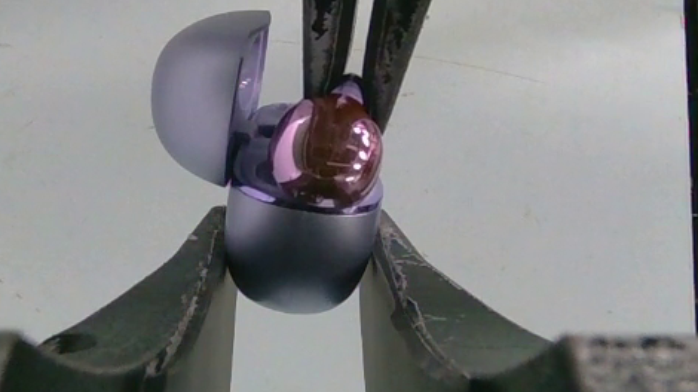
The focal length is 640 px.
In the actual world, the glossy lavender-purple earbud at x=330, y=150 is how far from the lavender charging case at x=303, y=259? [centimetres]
2.0 centimetres.
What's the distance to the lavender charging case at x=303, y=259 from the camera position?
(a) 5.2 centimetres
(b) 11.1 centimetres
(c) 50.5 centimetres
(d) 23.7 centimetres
b
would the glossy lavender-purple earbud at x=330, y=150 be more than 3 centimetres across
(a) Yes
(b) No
b
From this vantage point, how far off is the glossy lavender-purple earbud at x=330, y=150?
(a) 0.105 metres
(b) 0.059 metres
a
